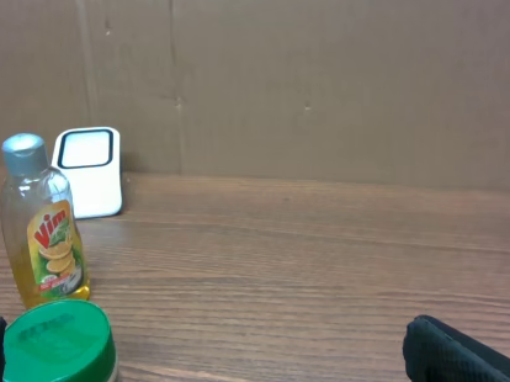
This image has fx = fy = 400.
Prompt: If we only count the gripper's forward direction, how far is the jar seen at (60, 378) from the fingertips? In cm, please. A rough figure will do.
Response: 7

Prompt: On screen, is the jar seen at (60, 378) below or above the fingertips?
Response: below

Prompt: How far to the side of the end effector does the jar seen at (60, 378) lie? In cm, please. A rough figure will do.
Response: left by 8

